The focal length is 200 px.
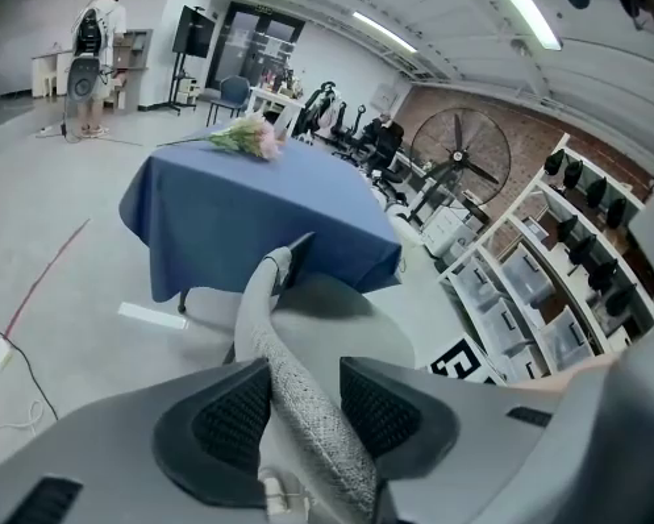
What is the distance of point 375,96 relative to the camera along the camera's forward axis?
162.68 inches

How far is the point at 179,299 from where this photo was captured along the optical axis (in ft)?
2.17

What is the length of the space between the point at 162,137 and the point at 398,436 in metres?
2.87

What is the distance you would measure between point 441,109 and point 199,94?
17.129 feet

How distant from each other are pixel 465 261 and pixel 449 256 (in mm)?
424

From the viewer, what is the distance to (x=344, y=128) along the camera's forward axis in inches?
178.07

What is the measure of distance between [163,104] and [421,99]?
5.30 m

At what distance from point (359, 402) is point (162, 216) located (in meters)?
0.49

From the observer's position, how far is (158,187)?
0.31m

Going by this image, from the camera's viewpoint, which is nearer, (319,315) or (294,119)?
(319,315)

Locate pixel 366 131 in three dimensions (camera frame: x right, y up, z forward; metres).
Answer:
(0.843, 2.642, 3.603)

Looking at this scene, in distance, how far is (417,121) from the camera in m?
3.75

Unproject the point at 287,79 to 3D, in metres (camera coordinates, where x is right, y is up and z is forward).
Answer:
(-0.525, 2.762, 2.337)

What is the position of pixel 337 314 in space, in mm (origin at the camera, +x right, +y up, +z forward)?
(29, -139, 523)

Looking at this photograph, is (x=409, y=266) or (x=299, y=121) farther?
(x=299, y=121)

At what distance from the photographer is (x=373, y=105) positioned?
14.048 feet

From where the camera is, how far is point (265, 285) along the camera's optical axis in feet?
0.61

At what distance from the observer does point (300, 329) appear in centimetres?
44.5

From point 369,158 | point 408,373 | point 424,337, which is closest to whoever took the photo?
point 408,373

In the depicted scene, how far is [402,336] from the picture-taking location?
1.901 feet

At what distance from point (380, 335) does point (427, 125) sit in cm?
472.3

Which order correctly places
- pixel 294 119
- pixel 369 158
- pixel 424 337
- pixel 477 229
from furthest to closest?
pixel 369 158, pixel 477 229, pixel 294 119, pixel 424 337

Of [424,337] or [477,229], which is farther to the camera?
[477,229]
